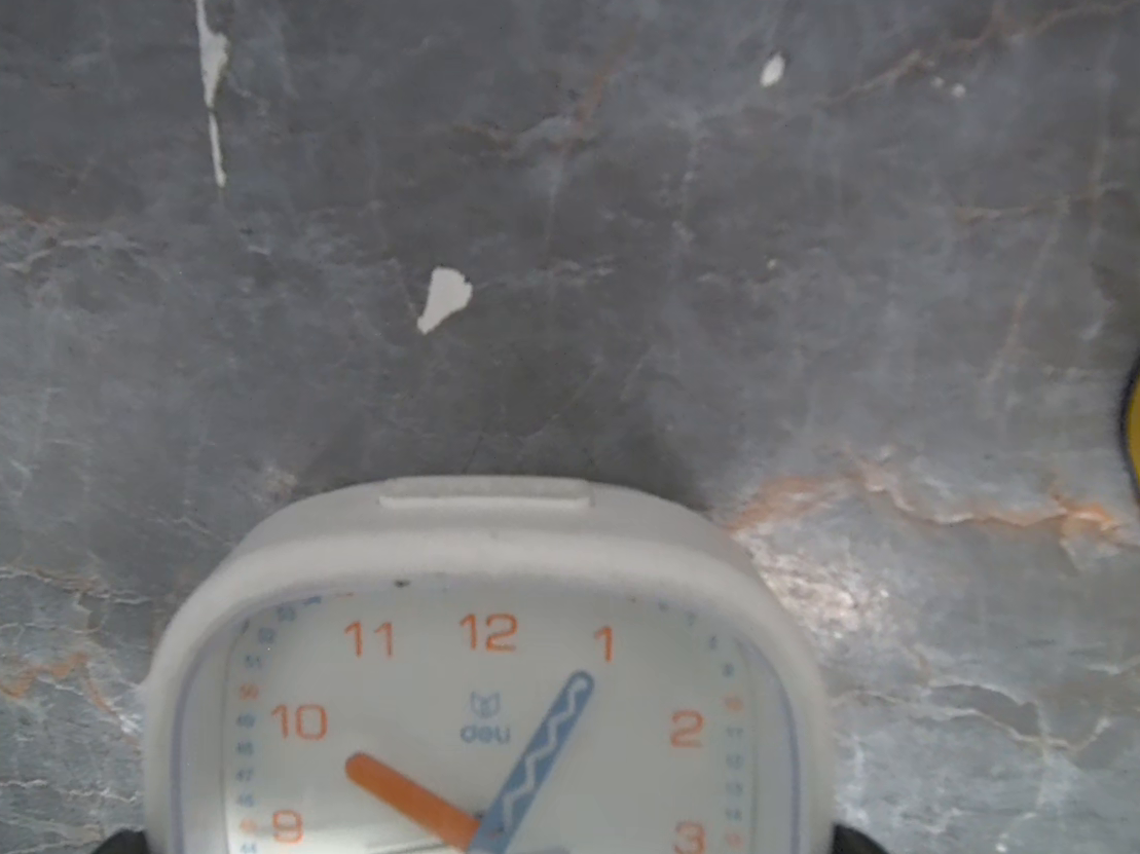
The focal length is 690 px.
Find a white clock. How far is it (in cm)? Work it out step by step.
Pixel: (486, 781)
Endpoints: (142, 774), (832, 774)
Apparent size = 832 - 142 = 690 px
Real size: about 8.5 cm
Distance = focal length * real size / apparent size = 690 * 8.5 / 690 = 8.5 cm
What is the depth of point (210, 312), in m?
0.11
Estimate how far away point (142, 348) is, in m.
0.11
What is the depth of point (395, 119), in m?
0.10
